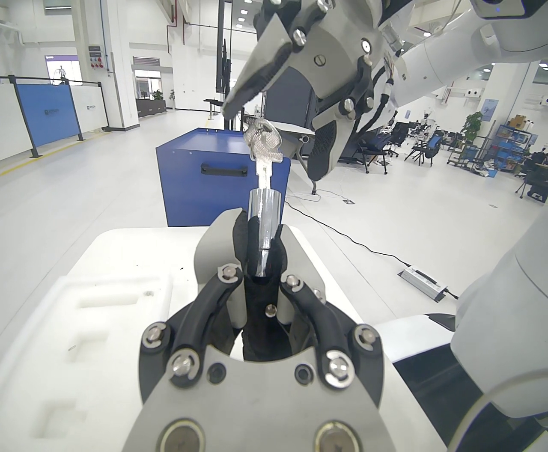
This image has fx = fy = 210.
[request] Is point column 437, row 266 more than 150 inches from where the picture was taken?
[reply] nope
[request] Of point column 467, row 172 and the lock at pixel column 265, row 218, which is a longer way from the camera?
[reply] point column 467, row 172
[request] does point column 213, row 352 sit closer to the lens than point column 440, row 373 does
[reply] yep
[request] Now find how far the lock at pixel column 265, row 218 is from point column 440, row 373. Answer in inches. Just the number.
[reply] 33.2
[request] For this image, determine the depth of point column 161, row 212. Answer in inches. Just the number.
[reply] 74.3
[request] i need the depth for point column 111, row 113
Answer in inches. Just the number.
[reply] 191.7
